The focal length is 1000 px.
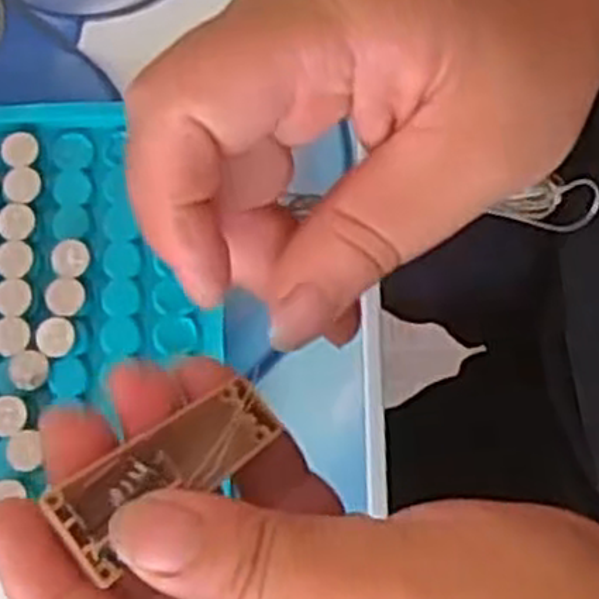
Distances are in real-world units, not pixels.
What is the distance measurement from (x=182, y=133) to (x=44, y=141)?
142 millimetres

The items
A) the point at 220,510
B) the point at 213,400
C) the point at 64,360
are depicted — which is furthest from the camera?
the point at 64,360

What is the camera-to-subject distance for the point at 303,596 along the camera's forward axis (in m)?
0.18

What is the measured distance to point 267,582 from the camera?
188mm

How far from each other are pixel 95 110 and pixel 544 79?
0.16m

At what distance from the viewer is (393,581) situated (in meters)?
0.18

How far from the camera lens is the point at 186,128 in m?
0.18

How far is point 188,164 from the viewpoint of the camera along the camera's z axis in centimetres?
18.2

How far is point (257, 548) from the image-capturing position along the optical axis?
0.19 m

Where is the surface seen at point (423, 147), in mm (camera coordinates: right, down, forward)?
(25, -31, 201)

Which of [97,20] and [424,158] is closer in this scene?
[424,158]

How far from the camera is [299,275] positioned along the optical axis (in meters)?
0.21

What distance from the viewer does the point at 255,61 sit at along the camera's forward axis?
0.18 m

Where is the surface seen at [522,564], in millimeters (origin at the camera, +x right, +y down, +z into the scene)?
(39, 46, 179)

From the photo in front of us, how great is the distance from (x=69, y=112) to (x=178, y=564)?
0.541 feet

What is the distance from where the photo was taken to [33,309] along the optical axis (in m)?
0.29

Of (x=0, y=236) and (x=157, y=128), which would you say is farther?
(x=0, y=236)

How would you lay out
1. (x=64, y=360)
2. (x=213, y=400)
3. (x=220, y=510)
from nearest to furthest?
(x=220, y=510), (x=213, y=400), (x=64, y=360)

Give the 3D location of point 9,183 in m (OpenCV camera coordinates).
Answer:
(-0.088, -0.035, 0.302)

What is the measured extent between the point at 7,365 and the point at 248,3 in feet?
0.49

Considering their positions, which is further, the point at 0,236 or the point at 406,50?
the point at 0,236

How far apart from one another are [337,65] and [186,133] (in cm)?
3.1

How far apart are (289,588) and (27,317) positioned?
0.14 metres
